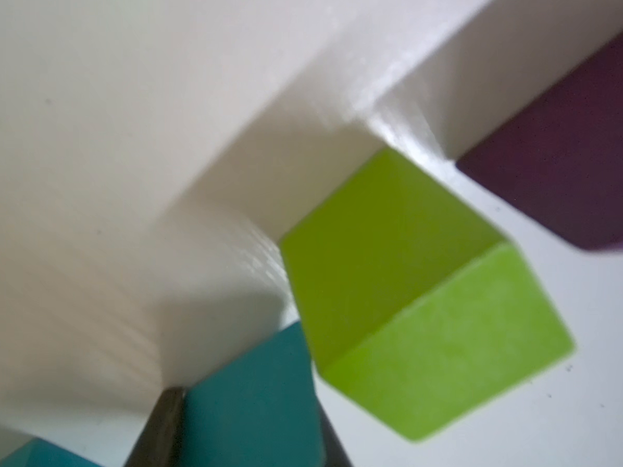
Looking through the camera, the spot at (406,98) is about 6 centimeters away.
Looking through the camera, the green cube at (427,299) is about 5 centimeters away.
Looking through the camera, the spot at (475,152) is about 7 centimeters away.
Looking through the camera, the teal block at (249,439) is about 7 centimeters away.
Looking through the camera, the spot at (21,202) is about 5 centimeters away.
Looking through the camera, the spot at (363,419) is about 12 centimeters away.
